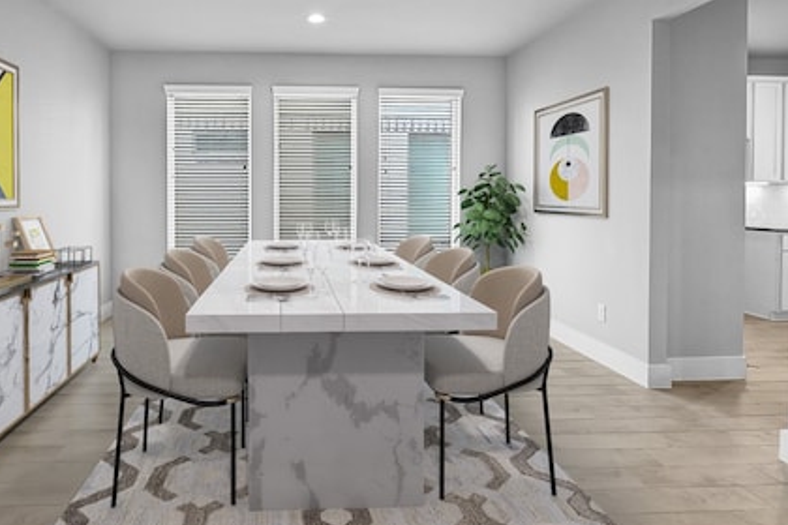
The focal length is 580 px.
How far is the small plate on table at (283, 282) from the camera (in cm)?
233.8
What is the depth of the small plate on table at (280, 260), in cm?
315.2
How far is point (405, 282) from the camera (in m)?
2.38
